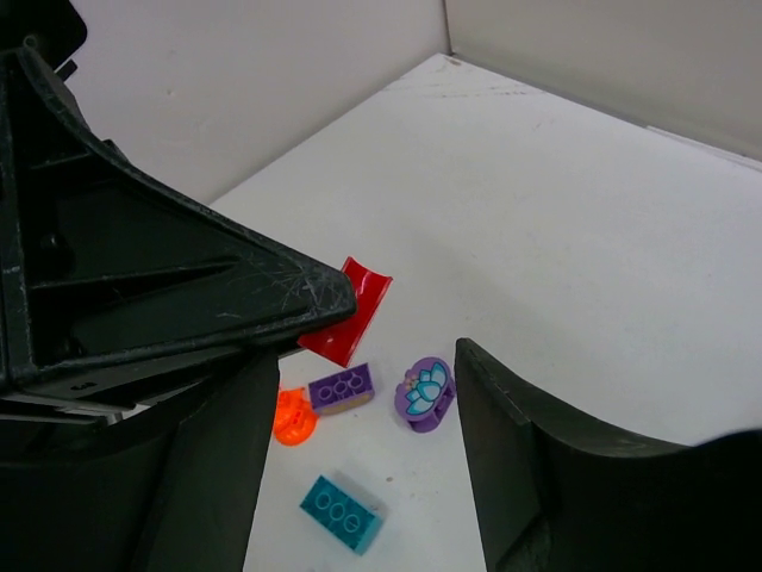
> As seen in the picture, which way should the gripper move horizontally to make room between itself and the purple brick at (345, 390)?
right
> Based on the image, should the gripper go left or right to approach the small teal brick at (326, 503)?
left
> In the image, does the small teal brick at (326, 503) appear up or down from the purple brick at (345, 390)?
down
